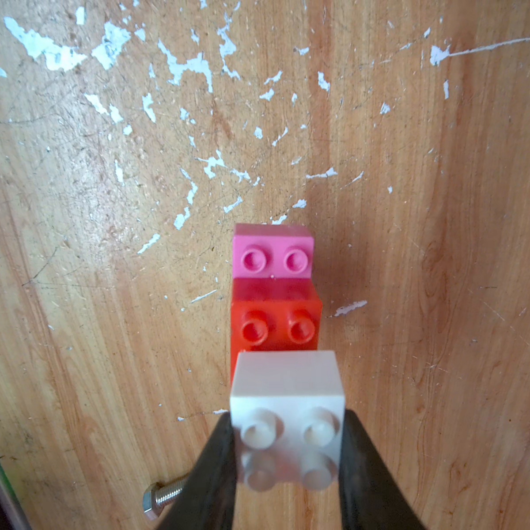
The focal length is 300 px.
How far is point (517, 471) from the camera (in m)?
0.346
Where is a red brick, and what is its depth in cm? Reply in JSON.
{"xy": [276, 321], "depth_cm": 10.7}
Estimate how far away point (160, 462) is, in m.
0.268
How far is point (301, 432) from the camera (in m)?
0.084
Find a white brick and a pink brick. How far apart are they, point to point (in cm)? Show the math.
White brick: at (289, 389), depth ≈ 8.6 cm
Pink brick: at (274, 250), depth ≈ 11.7 cm
Difference across the image ≈ 3.9 cm
Depth difference = 11.7 − 8.6 = 3.1 cm
Straight-line distance = √(difference across the image² + depth difference²) = √(3.9² + 3.1²) = 5.0 cm
